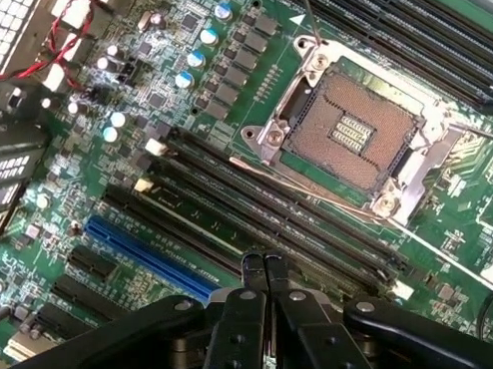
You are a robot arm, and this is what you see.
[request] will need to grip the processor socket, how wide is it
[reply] about 59 mm
